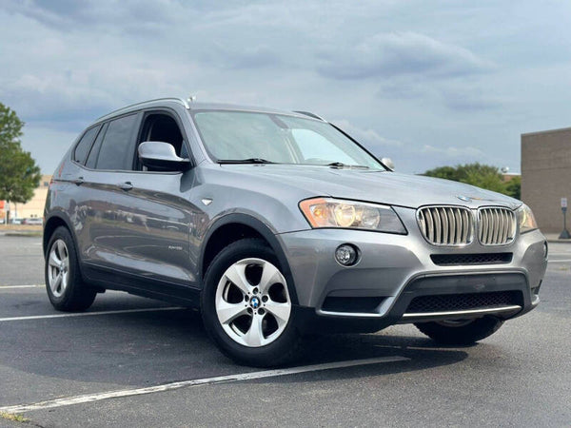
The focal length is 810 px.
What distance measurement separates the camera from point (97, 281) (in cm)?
682

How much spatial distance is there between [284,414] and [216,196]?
70.5 inches

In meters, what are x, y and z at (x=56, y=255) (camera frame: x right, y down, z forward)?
(-2.17, 0.39, 7.69)

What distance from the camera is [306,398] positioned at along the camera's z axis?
13.9 ft

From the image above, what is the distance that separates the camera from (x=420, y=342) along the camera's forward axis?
6.09 m

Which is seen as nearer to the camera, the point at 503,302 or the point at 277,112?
the point at 503,302

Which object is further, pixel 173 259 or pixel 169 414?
pixel 173 259

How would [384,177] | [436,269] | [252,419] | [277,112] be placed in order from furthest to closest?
[277,112], [384,177], [436,269], [252,419]

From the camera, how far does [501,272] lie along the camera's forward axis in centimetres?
488

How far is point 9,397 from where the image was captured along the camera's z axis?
4.29 meters

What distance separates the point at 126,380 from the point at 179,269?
111 cm

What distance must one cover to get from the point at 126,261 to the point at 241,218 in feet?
5.44

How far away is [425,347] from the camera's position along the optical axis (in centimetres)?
588

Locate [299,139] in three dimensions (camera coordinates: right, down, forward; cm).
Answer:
(11, -59, 641)

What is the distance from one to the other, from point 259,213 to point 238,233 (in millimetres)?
406

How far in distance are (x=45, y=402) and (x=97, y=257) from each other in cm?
270

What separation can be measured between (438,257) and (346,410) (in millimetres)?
1129

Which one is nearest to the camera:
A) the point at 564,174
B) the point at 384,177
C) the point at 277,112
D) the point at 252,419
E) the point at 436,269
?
the point at 252,419

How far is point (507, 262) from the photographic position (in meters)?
4.97

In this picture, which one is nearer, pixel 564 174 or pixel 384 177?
pixel 384 177

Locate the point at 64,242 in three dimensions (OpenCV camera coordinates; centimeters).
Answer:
(-203, 26, 741)

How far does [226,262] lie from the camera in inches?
198

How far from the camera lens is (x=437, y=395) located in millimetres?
4359
